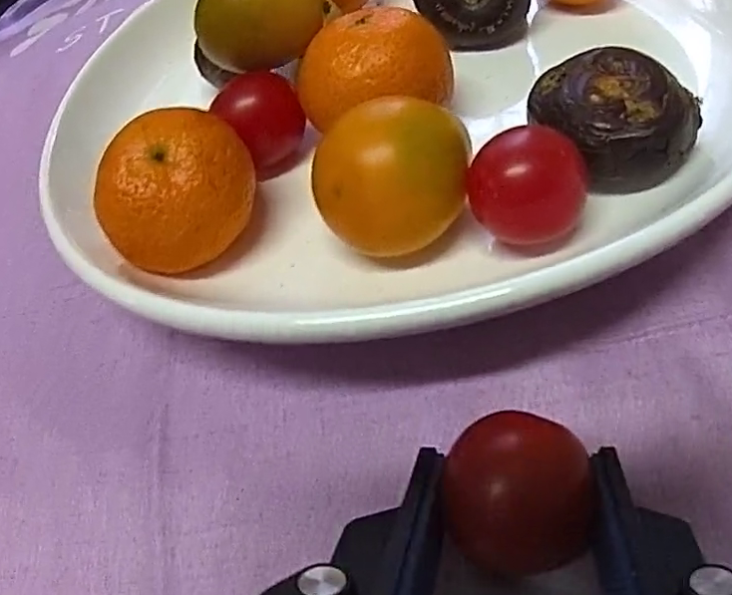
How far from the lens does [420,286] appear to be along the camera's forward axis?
14.7 centimetres

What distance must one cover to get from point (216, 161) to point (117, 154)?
2.7cm

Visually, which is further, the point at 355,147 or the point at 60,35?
the point at 60,35

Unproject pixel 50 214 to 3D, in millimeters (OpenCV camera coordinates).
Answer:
(-93, -24, 161)

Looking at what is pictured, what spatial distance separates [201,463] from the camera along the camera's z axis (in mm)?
144

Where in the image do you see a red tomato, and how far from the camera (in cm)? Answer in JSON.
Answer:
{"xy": [519, 493], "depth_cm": 9.8}

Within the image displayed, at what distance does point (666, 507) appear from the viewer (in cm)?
11.1

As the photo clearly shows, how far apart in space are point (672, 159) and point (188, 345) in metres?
0.138

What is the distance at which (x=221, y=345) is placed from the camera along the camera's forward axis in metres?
0.163

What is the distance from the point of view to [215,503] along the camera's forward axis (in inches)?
5.42

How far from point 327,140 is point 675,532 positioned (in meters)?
0.111

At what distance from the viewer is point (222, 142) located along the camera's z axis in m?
0.153

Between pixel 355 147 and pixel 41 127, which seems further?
pixel 41 127

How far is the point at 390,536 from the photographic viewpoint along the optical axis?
0.093 meters

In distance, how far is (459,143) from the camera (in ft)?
0.457

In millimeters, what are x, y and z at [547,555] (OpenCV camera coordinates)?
(31, 47, 100)

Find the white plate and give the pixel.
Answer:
(673, 204)

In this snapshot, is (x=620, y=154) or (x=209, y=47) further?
(x=209, y=47)

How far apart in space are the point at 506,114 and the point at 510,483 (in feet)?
0.411
